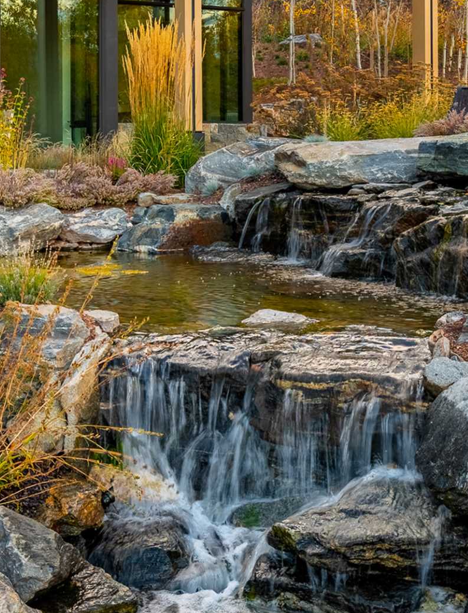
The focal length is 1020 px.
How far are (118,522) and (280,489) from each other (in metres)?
0.64

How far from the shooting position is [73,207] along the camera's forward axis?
869 cm

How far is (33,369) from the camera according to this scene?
12.4 ft

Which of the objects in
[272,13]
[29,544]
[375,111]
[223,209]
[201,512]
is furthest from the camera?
[272,13]

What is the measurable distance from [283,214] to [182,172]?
2.21 meters

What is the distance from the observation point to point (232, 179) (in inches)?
359

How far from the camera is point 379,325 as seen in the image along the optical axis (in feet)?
17.8

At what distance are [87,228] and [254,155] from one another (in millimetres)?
1970

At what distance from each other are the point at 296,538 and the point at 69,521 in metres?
0.78

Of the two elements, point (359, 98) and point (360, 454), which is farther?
point (359, 98)

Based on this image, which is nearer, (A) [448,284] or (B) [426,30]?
(A) [448,284]

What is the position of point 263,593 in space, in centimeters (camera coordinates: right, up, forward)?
(9, -93, 350)

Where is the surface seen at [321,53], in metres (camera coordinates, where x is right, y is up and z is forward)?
(1.91, 5.52, 22.16)

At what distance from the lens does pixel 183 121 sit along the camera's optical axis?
10245mm

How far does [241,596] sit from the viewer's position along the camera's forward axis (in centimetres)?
348

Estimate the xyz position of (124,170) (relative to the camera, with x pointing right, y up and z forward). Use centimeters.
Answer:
(-106, 131, 975)

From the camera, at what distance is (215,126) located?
40.5 ft

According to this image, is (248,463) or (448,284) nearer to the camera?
(248,463)

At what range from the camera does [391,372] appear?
161 inches

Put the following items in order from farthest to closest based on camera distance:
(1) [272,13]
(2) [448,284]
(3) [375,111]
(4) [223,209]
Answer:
1. (1) [272,13]
2. (3) [375,111]
3. (4) [223,209]
4. (2) [448,284]

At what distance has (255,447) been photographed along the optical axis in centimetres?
417

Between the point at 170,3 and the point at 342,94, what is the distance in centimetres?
293

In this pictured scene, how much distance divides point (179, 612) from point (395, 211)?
440 centimetres
